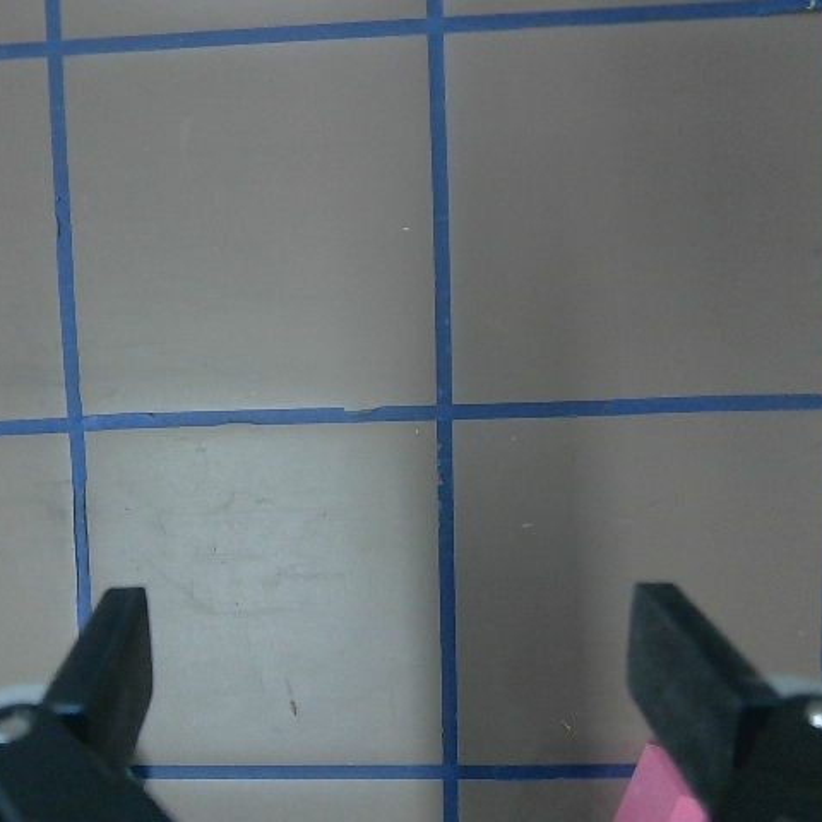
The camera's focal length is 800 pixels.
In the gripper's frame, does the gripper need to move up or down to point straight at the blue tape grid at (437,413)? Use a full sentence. To aim directly at the blue tape grid at (437,413), the end effector must shift, in its own frame, down.
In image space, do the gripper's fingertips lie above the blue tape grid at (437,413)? No.
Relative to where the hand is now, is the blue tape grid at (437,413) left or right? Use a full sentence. The lateral correction needed for the blue tape grid at (437,413) is to the right.
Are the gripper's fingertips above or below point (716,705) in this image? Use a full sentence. In the image, the gripper's fingertips are above point (716,705).
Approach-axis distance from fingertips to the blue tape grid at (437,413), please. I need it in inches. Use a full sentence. The blue tape grid at (437,413) lies ahead of the gripper tips, along the gripper axis, by 13.7in.
